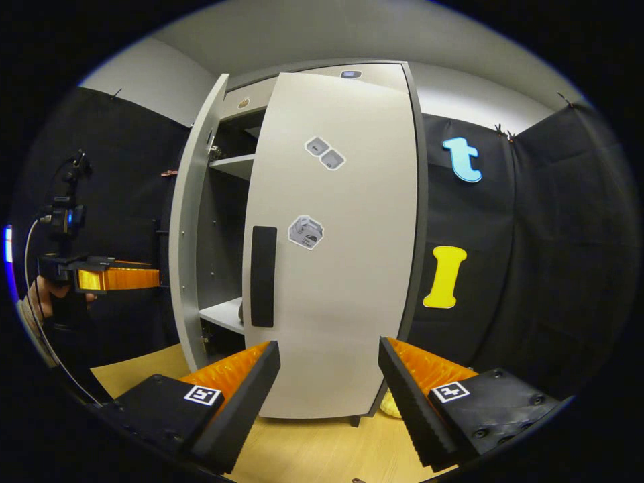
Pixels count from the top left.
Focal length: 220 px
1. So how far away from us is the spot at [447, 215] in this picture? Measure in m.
0.849m
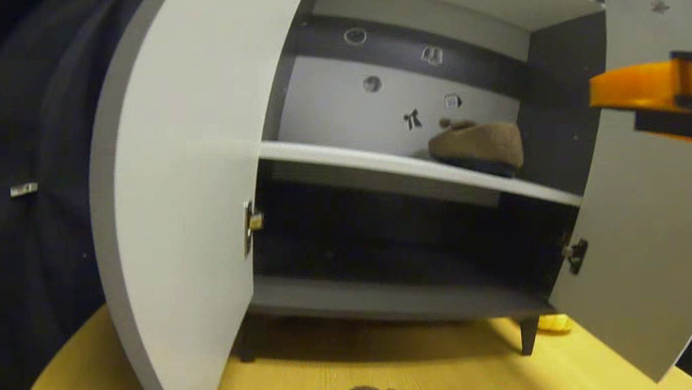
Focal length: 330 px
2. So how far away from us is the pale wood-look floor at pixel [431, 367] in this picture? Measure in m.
0.402m
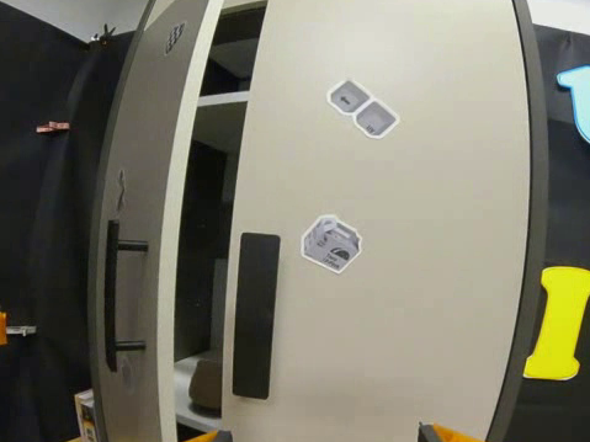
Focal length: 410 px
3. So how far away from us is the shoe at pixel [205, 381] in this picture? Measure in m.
0.455m
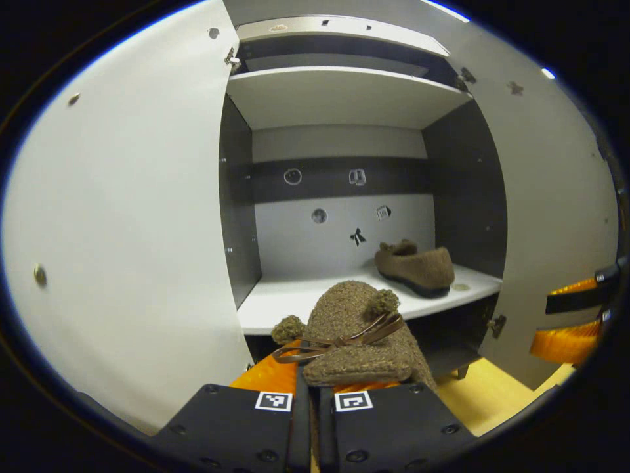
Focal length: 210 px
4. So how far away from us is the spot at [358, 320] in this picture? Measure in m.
0.129m
